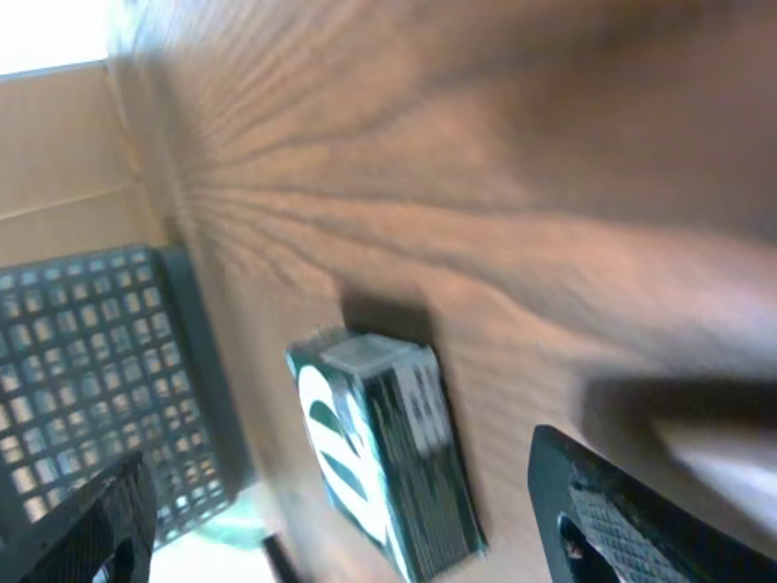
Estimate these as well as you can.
Input: In image terms, is the small green box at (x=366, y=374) left of the end effector? Yes or no?
Output: No
Input: How much reach is still needed along the approach axis to get level with the small green box? (Unit: centimeters) Number only.
Output: 4.3
